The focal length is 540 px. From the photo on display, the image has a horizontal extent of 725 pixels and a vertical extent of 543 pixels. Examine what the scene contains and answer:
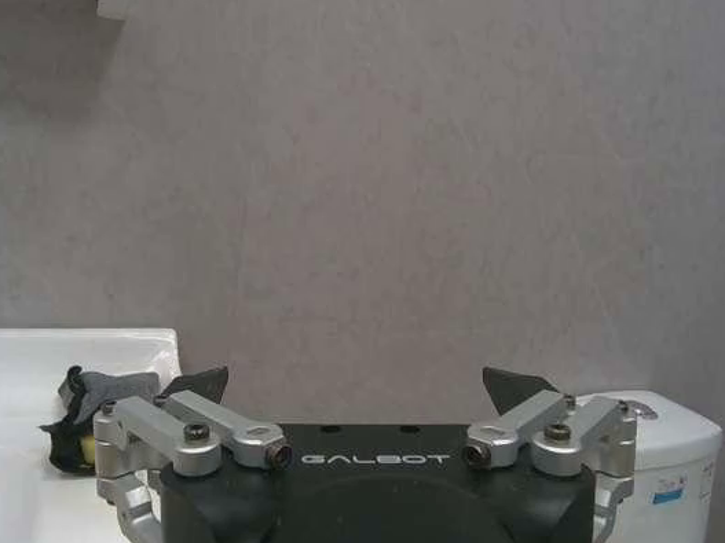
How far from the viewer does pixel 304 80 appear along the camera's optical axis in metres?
0.618

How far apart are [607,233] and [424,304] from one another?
1.068 feet

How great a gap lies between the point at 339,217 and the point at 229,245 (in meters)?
0.146

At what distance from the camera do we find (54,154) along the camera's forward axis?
1.868 ft

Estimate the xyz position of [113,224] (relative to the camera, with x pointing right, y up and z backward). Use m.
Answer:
(-0.296, 0.055, -0.618)

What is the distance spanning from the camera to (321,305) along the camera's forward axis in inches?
27.51

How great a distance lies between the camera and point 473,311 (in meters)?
0.770

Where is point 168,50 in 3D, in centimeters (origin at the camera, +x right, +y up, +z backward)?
(-22.2, 25.4, -59.1)

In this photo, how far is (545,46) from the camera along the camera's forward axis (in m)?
0.713

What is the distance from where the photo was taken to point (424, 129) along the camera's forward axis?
2.207ft

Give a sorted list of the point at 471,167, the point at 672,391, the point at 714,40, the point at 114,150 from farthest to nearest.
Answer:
the point at 672,391
the point at 714,40
the point at 471,167
the point at 114,150

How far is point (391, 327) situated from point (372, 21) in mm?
391

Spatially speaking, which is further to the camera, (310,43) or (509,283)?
(509,283)

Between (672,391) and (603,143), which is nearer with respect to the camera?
(603,143)

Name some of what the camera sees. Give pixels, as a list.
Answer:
- towel (83, 395)

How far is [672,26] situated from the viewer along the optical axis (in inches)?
31.41

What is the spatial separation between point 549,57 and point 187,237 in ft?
1.744

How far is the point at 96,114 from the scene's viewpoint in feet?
1.893
